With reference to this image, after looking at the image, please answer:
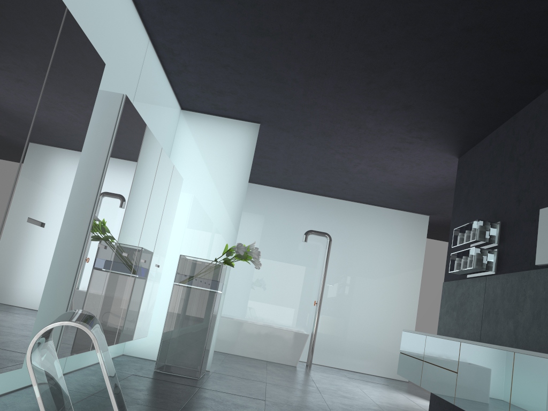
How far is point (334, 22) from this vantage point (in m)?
4.53

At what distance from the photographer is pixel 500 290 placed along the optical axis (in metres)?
5.16

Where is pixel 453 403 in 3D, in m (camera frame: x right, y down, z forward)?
(1.55, 1.62, 4.10)

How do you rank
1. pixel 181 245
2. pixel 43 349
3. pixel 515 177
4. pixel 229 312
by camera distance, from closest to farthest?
pixel 43 349 < pixel 515 177 < pixel 181 245 < pixel 229 312

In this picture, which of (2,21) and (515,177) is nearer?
(2,21)

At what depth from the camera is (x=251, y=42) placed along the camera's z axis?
5152 millimetres

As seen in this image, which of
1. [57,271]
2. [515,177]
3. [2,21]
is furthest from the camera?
[515,177]

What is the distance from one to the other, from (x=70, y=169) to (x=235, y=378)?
4.27 meters

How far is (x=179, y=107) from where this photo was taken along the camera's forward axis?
730cm

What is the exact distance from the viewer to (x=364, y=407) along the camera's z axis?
6.22 metres

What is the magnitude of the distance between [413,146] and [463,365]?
395cm

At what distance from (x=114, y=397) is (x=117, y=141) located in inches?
109

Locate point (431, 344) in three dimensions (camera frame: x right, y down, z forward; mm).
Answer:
(1620, 1321, 4876)

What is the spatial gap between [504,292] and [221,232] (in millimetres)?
3858

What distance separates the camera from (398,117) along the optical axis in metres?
6.30

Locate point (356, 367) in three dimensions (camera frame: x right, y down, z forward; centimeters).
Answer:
(182, 334, 1042)

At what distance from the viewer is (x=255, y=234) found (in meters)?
11.0

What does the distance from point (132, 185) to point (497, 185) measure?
4248mm

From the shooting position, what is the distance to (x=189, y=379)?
5.83m

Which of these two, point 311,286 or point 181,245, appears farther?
point 311,286

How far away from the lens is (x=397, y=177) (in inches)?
345

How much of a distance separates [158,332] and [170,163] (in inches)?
99.1
